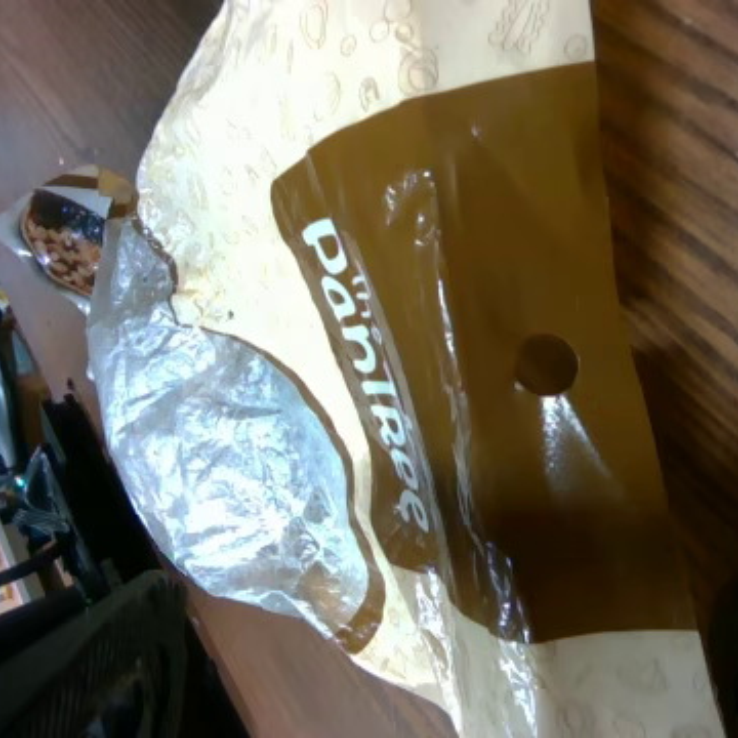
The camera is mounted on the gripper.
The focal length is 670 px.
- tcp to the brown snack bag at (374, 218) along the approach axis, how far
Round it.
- 3 cm.
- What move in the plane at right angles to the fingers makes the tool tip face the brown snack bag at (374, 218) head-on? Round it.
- 1 cm left, 5 cm up.
